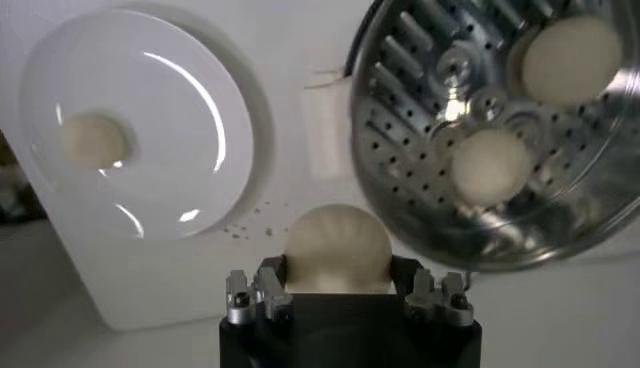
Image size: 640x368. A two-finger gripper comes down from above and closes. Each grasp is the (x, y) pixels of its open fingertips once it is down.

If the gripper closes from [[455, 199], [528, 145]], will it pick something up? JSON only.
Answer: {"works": true}

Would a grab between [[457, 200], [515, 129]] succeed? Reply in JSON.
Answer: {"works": true}

